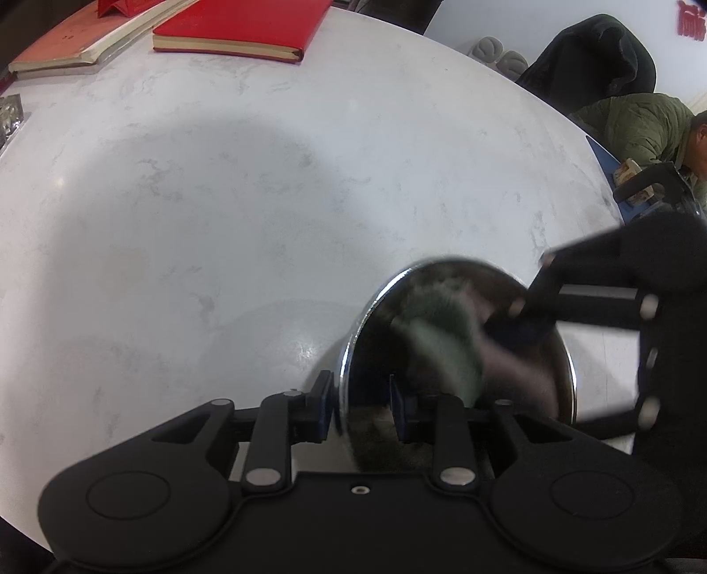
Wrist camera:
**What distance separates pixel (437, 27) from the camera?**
Approx. 127.2 cm.

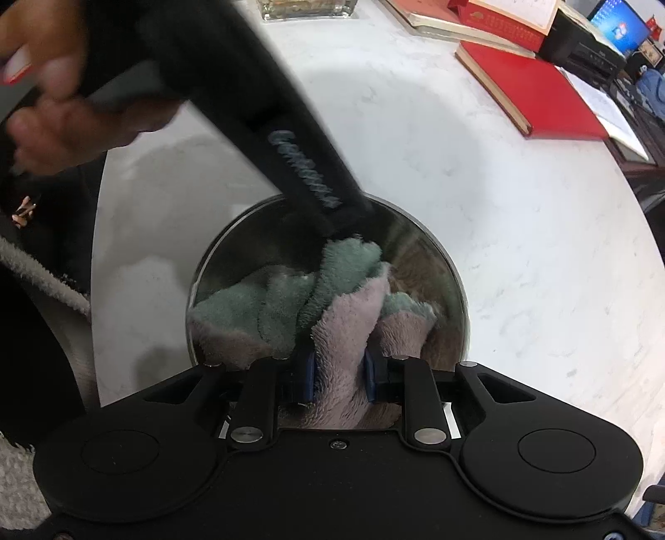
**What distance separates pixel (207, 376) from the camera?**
Approx. 8.3 cm.

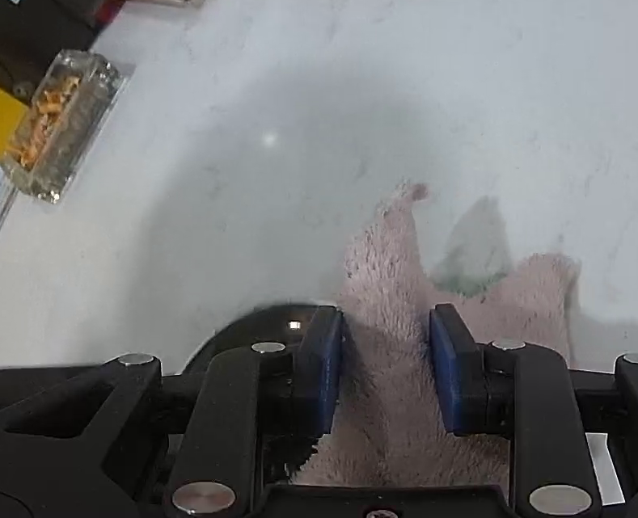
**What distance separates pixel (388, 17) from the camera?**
Approx. 32.2 cm.

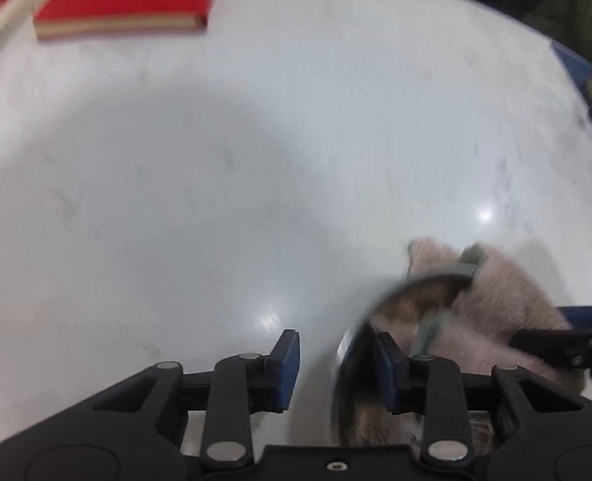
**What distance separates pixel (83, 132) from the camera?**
Approx. 22.8 cm.

